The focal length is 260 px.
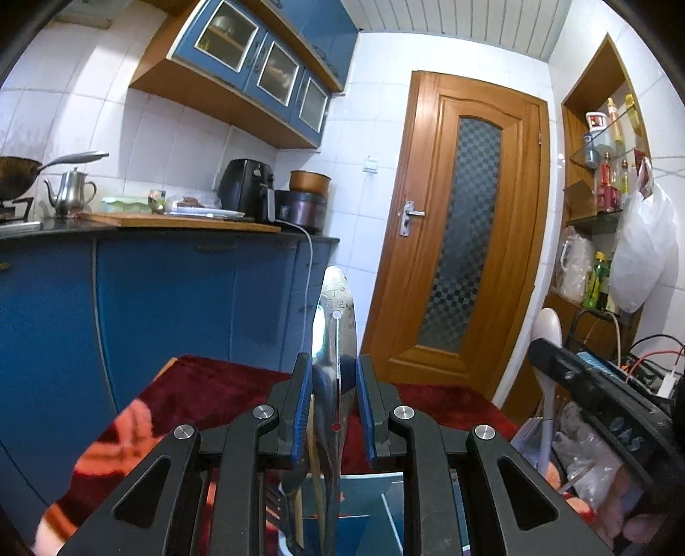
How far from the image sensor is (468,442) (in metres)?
0.064

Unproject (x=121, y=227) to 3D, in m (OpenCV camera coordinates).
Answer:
(-0.442, -0.135, 0.398)

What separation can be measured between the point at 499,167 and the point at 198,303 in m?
1.474

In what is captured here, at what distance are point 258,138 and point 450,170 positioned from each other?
108.1cm

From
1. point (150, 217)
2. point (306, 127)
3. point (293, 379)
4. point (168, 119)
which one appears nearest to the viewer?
point (293, 379)

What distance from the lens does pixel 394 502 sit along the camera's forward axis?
13.6cm

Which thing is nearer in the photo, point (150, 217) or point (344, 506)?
point (344, 506)

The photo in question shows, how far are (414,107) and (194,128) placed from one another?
3.691 ft

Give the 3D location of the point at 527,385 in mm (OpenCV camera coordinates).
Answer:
(919, 446, 973)

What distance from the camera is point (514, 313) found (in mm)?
1175

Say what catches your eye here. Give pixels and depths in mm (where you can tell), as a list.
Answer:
- white spoon (549, 332)
- dark red flowered blanket (223, 385): 331 mm
- light-blue utensil box (387, 492): 134 mm
- steel utensil (336, 338): 123 mm

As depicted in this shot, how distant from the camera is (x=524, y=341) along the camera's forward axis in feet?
3.763

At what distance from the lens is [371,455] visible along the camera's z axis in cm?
6.6

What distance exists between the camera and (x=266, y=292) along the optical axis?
1.002 meters

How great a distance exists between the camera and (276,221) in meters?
1.242

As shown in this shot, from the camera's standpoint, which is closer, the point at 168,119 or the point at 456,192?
the point at 168,119

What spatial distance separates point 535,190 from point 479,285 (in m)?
0.633

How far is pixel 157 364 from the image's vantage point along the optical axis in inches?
22.39
